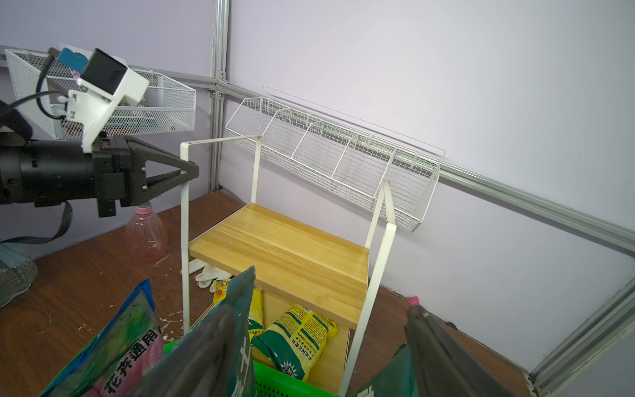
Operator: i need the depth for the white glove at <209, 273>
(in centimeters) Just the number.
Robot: 56
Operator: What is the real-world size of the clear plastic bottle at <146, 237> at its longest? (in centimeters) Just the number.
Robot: 12
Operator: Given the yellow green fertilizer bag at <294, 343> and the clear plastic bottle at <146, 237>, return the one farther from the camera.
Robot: clear plastic bottle
